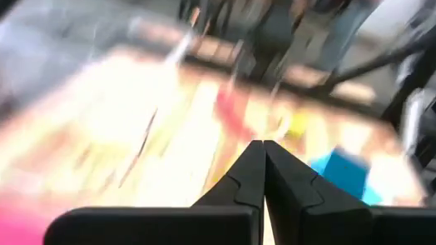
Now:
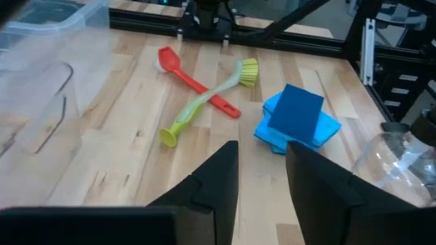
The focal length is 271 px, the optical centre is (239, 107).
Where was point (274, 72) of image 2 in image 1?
[319, 126]
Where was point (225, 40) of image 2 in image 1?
[275, 87]
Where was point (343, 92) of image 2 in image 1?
[383, 157]
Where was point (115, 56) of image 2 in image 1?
[175, 88]
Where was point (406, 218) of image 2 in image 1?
on the gripper
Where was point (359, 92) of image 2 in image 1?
[400, 160]
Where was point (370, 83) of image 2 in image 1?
[412, 153]
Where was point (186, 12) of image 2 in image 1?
[241, 54]
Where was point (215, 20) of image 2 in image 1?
[268, 67]
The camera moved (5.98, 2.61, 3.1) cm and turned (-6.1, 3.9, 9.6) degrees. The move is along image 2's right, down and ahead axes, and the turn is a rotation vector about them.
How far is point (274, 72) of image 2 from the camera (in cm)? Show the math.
Same point in image 1: (319, 126)
Lens distortion: small
Without the rotation = (319, 126) rotated by (6.1, -3.9, -9.6) degrees = (299, 85)
Parallax in x = 299 − 274 = 25 px
Pixels from centre = 299 − 239 = 60 px
Depth = (focal length × move right − pixels from centre × move ahead) ÷ parallax = (271 × 5.98 − 60 × 3.1) ÷ 25 = (1620.58 − 186) ÷ 25 = 1434.58 ÷ 25 = 57.4 cm
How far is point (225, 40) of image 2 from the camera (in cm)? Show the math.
Same point in image 1: (275, 87)
Lens distortion: small
Without the rotation = (275, 87) rotated by (6.1, -3.9, -9.6) degrees = (251, 54)
Parallax in x = 251 − 225 = 26 px
Pixels from centre = 251 − 239 = 12 px
Depth = (focal length × move right − pixels from centre × move ahead) ÷ parallax = (271 × 5.98 − 12 × 3.1) ÷ 26 = (1620.58 − 37.2) ÷ 26 = 1583.38 ÷ 26 = 60.9 cm
